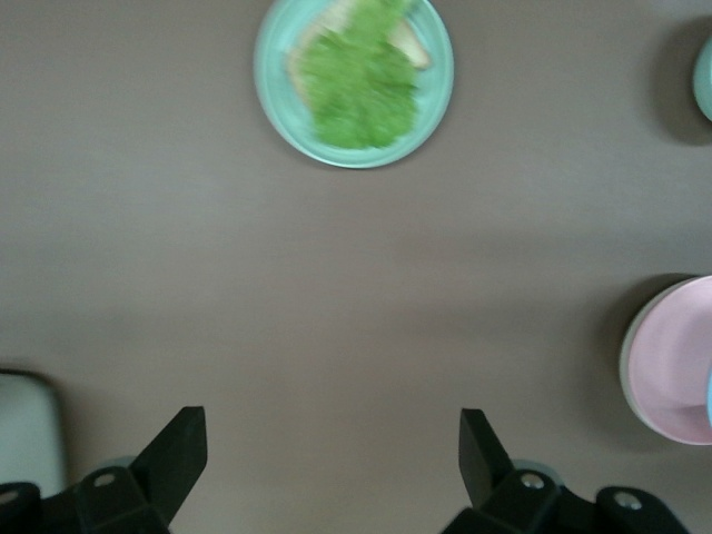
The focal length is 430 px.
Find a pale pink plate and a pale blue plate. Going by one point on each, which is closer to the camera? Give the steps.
Pale pink plate: pixel (665, 355), depth ≈ 49.2 cm
Pale blue plate: pixel (287, 17), depth ≈ 44.4 cm
Comparison: 44.4 < 49.2
Answer: pale blue plate
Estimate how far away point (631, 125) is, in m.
0.475
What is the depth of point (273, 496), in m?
0.527
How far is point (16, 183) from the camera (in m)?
0.478
